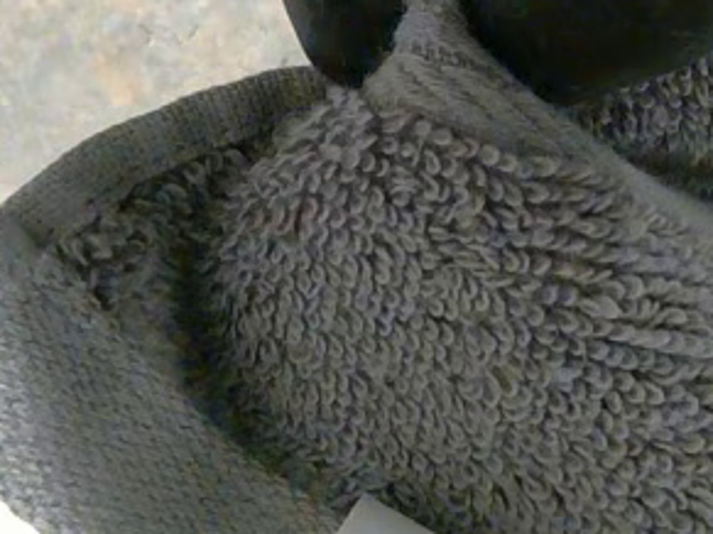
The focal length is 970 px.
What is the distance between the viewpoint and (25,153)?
65.0 centimetres

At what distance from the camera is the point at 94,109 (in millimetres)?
650

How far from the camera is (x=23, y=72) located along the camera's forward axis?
0.634m

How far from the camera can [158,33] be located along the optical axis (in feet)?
2.114
